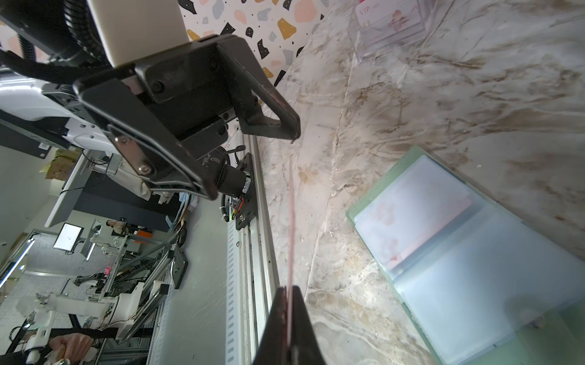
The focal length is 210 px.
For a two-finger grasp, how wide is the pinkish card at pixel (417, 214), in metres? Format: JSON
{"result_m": 0.059}
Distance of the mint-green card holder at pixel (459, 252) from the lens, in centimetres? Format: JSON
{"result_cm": 15.4}
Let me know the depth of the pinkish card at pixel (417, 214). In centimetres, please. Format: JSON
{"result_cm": 18.5}
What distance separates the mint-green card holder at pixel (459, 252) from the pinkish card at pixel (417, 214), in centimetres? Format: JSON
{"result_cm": 3.9}
